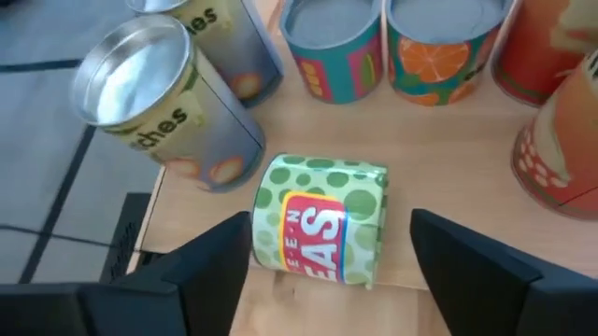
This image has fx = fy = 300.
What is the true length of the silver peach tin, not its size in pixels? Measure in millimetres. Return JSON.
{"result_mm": 114}
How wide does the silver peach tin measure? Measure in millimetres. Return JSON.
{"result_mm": 59}
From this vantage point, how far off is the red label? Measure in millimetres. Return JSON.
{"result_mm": 138}
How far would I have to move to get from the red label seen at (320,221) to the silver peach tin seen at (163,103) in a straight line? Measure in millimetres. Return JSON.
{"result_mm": 90}
